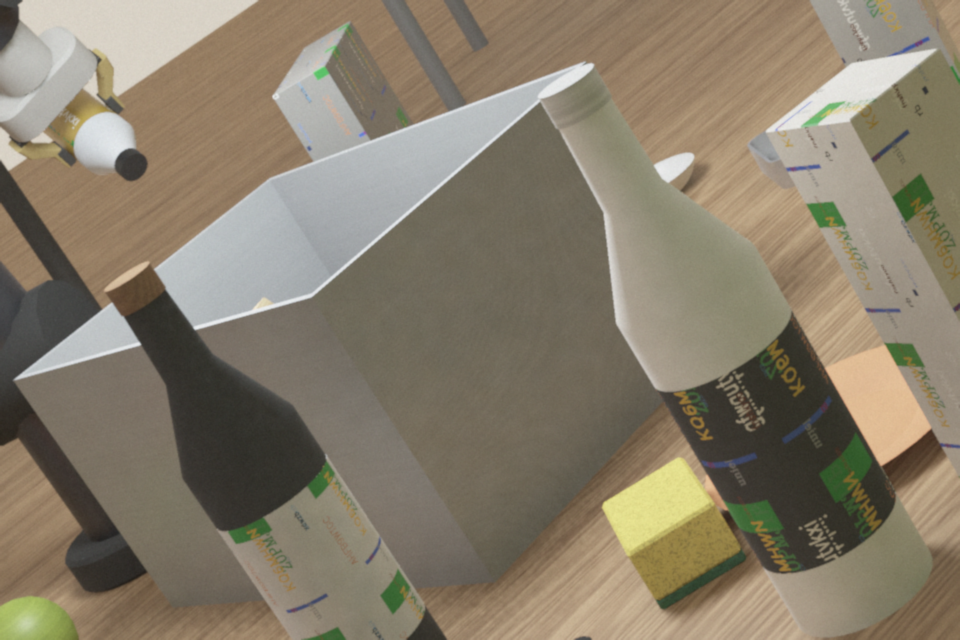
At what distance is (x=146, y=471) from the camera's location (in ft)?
4.857

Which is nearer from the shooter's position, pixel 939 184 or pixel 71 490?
pixel 939 184

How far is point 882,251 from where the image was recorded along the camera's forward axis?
38.68 inches

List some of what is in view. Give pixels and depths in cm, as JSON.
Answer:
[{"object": "bottle", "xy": [743, 383], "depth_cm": 94.2}]

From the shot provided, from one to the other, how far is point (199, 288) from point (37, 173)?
12.765 ft

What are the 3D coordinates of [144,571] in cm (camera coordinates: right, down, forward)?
(-28.3, 21.2, 169.7)

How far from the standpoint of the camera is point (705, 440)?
96.4cm

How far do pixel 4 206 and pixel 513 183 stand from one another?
1.108 m

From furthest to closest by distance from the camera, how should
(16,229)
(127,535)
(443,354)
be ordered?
1. (16,229)
2. (127,535)
3. (443,354)

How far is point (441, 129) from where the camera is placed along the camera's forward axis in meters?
1.525

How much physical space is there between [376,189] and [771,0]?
870mm

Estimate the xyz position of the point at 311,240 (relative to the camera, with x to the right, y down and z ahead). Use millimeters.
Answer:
(-143, -68, 1710)

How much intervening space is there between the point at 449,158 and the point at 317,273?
226 millimetres

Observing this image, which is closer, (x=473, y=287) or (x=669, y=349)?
(x=669, y=349)

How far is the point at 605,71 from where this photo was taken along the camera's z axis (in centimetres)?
249.1

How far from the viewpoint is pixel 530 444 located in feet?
4.313

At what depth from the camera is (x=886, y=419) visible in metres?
1.165

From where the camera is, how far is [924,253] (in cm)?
95.8
